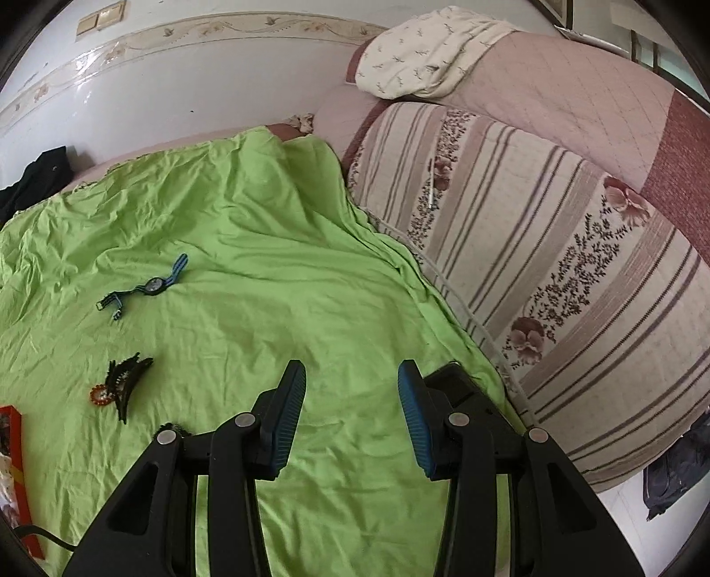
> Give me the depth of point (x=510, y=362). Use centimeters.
30
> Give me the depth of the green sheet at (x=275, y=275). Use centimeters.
43
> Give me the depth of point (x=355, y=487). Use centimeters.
23
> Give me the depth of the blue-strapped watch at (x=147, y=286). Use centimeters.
39
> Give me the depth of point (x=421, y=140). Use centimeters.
40
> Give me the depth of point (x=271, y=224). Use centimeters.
47
